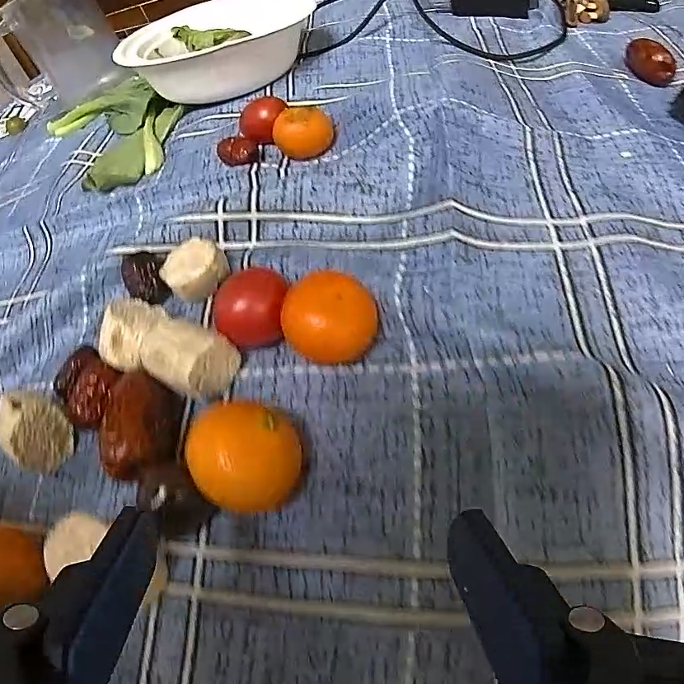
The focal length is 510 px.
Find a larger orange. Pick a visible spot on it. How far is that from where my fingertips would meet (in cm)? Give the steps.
Where the fingertips would meet: pixel (303, 520), depth: about 12.9 cm
Larger orange: pixel (241, 450), depth: about 14.6 cm
Forward = object depth - fingertip depth = 14.6 - 12.9 = 1.7 cm
Right of the fingertips: about -1.8 cm
Down from the fingertips: about -1.6 cm
Distance = sqrt(forward^2 + right^2 + down^2) = sqrt(1.7^2 + (-1.8)^2 + (-1.6)^2) = 2.9 cm
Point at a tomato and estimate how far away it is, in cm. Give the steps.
Location: (245, 308)
Edge pixels: (243, 348), (254, 267)
Size in the image = sqrt((254 - 243)^2 + (348 - 267)^2) = 82 px
Real size: about 3.1 cm
Depth = focal length * real size / size in the image = 510 * 3.1 / 82 = 19.3 cm
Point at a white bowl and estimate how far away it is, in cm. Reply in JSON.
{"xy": [194, 77], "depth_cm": 28.9}
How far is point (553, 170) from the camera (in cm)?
20.7
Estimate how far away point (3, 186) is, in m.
0.383
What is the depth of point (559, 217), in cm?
19.3
